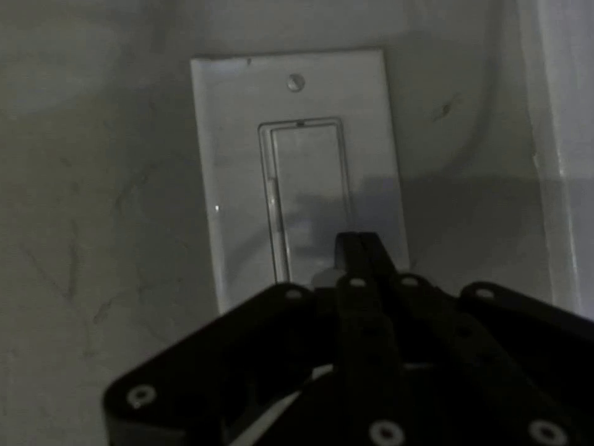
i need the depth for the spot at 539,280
Approx. 0.208 meters
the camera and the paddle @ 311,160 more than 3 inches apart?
Yes
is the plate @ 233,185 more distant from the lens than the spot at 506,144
No
